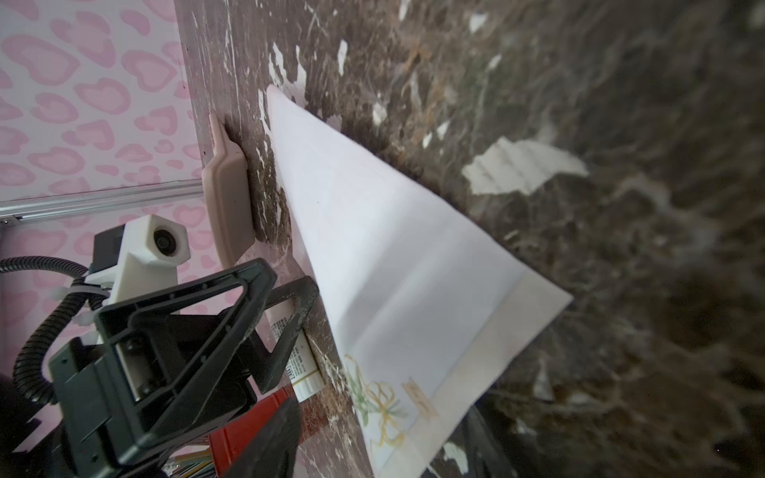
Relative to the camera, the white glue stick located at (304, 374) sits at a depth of 23.4 cm.
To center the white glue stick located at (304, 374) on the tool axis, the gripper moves 6.5 cm left and 11.6 cm down.
